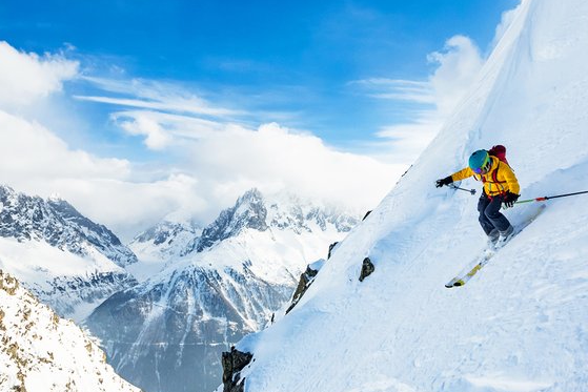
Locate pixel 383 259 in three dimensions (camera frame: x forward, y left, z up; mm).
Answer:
(18992, -4107, -2890)

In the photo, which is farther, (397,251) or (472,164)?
(397,251)

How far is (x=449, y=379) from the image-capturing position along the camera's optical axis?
7.15 m

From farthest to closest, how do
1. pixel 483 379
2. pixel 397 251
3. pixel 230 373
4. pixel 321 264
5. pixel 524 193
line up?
pixel 321 264 → pixel 230 373 → pixel 397 251 → pixel 524 193 → pixel 483 379

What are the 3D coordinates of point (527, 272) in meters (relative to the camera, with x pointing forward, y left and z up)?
(8.06, -4.62, -1.52)

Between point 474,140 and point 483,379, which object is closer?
point 483,379

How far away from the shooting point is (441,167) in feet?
72.3

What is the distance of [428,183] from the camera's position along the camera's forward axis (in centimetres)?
2181

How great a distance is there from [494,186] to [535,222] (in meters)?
1.29

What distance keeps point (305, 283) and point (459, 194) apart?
18.6 metres

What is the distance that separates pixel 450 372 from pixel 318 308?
13794 millimetres

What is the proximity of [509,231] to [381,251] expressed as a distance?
9.17m

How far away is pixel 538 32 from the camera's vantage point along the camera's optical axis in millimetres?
23191

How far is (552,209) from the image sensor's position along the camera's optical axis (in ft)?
32.0

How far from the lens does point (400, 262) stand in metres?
17.9

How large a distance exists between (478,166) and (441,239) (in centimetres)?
645

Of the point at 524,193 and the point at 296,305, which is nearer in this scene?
the point at 524,193

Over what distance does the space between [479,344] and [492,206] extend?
14.7 ft

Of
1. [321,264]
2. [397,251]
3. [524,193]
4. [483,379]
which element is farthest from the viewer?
[321,264]

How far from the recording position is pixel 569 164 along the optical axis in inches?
435

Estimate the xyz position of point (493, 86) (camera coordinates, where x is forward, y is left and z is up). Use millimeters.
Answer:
(22992, -11163, 6083)

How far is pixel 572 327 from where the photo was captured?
583 cm

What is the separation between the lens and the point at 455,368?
726 centimetres
